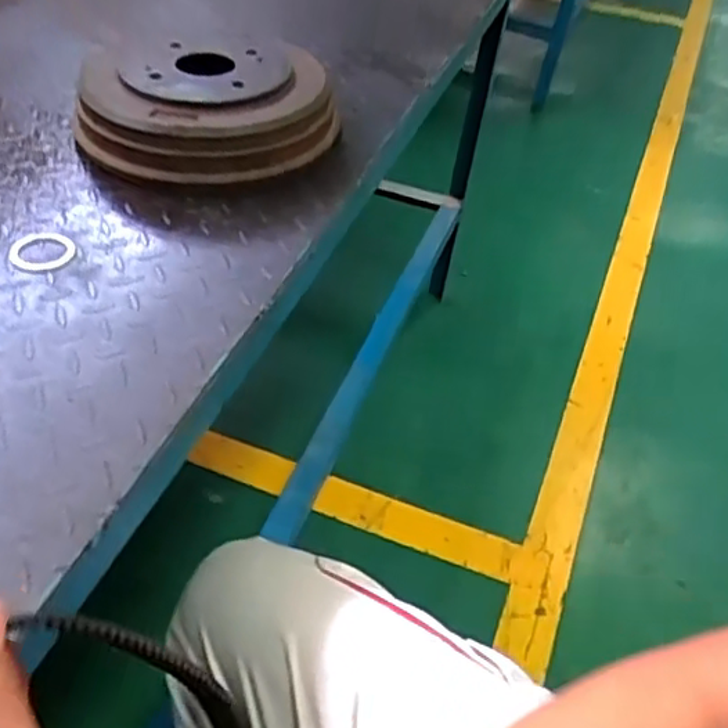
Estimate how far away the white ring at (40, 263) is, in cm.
66.8
